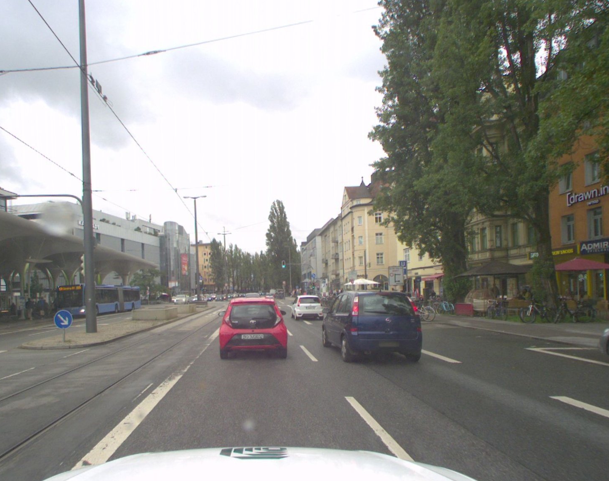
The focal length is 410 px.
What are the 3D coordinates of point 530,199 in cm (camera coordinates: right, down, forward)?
(970, -159, 1997)

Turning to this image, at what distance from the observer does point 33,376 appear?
698 cm

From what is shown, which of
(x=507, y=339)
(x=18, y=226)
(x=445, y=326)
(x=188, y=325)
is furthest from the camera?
(x=18, y=226)

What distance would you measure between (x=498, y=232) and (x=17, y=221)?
3476 cm

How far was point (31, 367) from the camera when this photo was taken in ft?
25.7

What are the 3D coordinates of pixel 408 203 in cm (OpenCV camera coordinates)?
(611, -206, 2680)

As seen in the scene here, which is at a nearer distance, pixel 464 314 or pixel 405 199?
pixel 464 314

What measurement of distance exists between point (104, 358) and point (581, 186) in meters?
29.7

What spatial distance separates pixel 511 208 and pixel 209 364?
54.9 ft

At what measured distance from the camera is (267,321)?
29.5 feet

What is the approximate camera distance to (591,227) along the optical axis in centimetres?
2775

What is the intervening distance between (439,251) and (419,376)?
21775 mm

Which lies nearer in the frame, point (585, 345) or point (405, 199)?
point (585, 345)

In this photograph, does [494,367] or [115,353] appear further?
[115,353]

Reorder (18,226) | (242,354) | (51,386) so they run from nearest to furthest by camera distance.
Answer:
(51,386) < (242,354) < (18,226)

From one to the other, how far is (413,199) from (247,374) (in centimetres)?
2301

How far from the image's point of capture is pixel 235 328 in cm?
891

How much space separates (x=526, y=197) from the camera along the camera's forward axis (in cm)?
1959

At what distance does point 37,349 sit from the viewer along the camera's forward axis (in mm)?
10824

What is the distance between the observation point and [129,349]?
11.0 metres

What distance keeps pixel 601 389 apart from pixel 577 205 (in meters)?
25.6

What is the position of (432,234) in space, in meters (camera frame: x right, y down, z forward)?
(7.89, -0.18, 27.72)

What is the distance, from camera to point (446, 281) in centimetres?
2767
